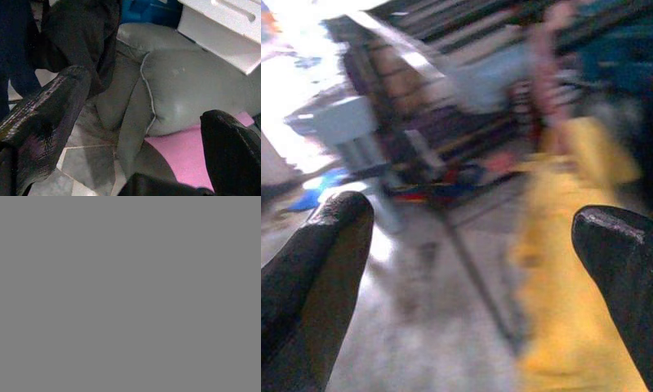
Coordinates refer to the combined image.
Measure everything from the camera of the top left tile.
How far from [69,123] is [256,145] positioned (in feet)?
0.22

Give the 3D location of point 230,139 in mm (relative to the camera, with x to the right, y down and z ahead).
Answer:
(38, 16, 74)

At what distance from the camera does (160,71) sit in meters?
0.48

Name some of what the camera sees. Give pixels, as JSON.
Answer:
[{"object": "pink mat", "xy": [188, 155]}]

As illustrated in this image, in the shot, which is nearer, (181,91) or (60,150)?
(60,150)

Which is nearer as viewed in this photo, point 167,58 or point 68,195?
point 167,58

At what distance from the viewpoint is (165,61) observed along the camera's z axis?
0.49 m

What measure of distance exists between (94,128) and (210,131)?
0.75 meters

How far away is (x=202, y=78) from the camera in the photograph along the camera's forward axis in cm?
49.5

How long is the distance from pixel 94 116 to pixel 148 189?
2.570ft

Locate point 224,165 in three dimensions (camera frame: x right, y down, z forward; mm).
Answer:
(36, 26, 77)

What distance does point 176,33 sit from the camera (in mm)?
608

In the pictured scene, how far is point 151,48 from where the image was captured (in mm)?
537

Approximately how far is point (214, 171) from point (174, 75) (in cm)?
40.5

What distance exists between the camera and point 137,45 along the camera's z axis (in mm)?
549

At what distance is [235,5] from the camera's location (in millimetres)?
512

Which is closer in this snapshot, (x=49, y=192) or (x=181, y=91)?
(x=181, y=91)

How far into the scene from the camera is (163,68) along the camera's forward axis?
0.48m
